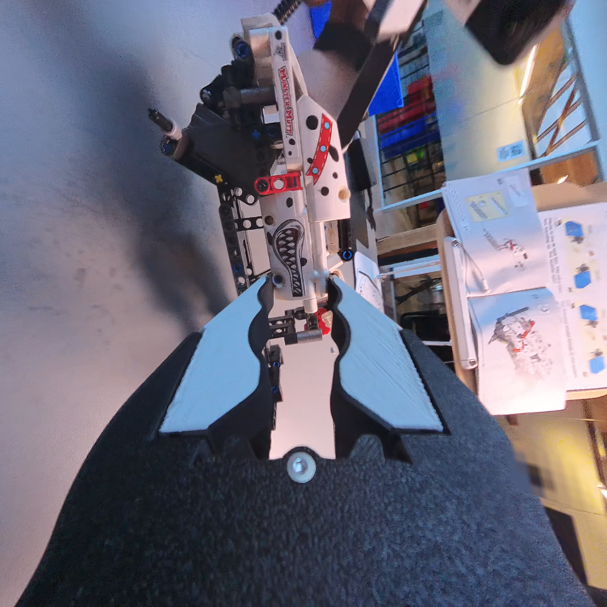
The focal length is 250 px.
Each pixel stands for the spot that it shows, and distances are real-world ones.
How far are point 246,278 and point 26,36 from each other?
0.492ft

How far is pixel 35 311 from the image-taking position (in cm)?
11.1

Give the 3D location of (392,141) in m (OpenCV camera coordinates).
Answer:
(1.539, -2.818, 4.421)

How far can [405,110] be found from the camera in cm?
430.9

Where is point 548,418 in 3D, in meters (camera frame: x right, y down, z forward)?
(3.395, 1.589, 3.522)

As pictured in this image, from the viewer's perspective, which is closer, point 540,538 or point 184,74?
point 540,538

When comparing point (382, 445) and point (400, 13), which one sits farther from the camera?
point (400, 13)

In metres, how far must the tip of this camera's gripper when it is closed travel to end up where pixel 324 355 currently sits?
0.200

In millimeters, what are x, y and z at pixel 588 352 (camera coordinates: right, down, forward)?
(437, 75, 391)

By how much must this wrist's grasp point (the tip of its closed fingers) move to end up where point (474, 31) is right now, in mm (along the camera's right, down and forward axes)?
(125, -184, 33)

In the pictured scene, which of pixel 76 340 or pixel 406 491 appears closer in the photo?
pixel 406 491

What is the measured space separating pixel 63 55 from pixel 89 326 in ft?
0.458

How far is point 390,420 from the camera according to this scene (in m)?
0.065

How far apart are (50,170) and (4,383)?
9.7cm

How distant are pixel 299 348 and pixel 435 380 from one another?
21.7 centimetres

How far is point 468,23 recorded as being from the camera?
0.608 feet

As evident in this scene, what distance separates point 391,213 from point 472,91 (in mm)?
1888

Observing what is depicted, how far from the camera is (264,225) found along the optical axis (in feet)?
0.436

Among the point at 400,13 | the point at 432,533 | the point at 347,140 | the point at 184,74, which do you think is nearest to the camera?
the point at 432,533

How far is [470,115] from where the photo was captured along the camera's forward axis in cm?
362.9

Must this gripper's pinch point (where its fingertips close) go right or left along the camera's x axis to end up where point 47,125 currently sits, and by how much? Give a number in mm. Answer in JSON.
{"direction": "left", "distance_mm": 123}

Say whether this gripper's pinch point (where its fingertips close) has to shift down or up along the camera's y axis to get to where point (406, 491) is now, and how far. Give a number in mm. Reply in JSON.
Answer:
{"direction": "down", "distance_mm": 50}

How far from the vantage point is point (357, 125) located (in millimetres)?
174

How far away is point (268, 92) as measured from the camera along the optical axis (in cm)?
12.3

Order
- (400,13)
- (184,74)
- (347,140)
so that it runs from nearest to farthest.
(400,13), (347,140), (184,74)

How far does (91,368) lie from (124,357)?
0.015m

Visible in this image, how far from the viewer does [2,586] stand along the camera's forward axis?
9.5 centimetres
